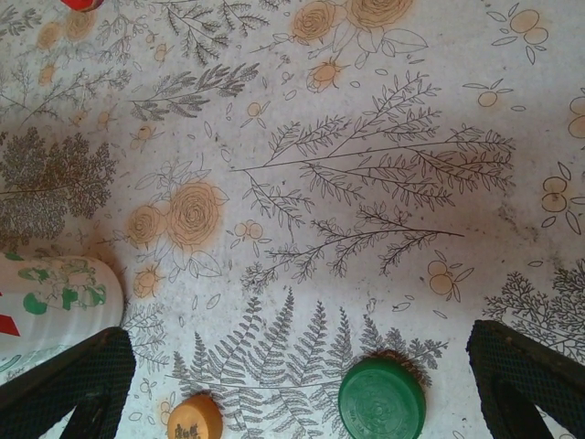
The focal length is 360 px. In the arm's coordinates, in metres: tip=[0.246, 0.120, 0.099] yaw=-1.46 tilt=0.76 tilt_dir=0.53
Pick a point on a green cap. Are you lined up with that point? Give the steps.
Green cap: at (380, 401)
Going straight down, the gripper lands at: (367, 320)
Offset right in the picture ≈ 0.006 m
Offset up in the picture ≈ -0.036 m
Picture right, in the arm's axes = (cos(yaw), sin(yaw)) = (cos(-1.46), sin(-1.46)) = (0.111, -0.994)
Picture up, in the arm's axes = (-sin(yaw), cos(yaw)) = (0.994, 0.111)
Move = offset right × picture right + offset up × picture up = 0.006 × (0.111, -0.994) + (-0.036) × (0.994, 0.111) = (-0.035, -0.010) m
Target = tip + move = (0.246, 0.120) + (-0.035, -0.010) = (0.211, 0.110) m
Distance to move = √((-0.035)² + (-0.010)²) = 0.036 m
Lined up (within 0.02 m)? 0.036 ≥ 0.02, so no
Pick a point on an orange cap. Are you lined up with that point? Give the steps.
Orange cap: at (197, 416)
Going straight down, the gripper lands at: (367, 320)
Offset right in the picture ≈ -0.094 m
Offset up in the picture ≈ -0.052 m
Picture right, in the arm's axes = (cos(yaw), sin(yaw)) = (cos(-1.46), sin(-1.46)) = (0.111, -0.994)
Picture up, in the arm's axes = (-sin(yaw), cos(yaw)) = (0.994, 0.111)
Move = offset right × picture right + offset up × picture up = -0.094 × (0.111, -0.994) + (-0.052) × (0.994, 0.111) = (-0.062, 0.088) m
Target = tip + move = (0.246, 0.120) + (-0.062, 0.088) = (0.184, 0.208) m
Distance to move = √((-0.062)² + 0.088²) = 0.108 m
Lined up (within 0.02 m)? 0.108 ≥ 0.02, so no
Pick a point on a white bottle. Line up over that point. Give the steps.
White bottle: at (58, 301)
Going straight down, the gripper lands at: (367, 320)
Offset right in the picture ≈ -0.162 m
Offset up in the picture ≈ 0.012 m
Picture right, in the arm's axes = (cos(yaw), sin(yaw)) = (cos(-1.46), sin(-1.46)) = (0.111, -0.994)
Picture up, in the arm's axes = (-sin(yaw), cos(yaw)) = (0.994, 0.111)
Move = offset right × picture right + offset up × picture up = -0.162 × (0.111, -0.994) + 0.012 × (0.994, 0.111) = (-0.006, 0.162) m
Target = tip + move = (0.246, 0.120) + (-0.006, 0.162) = (0.240, 0.282) m
Distance to move = √((-0.006)² + 0.162²) = 0.162 m
Already lined up (within 0.02 m)? 0.162 ≥ 0.02, so no
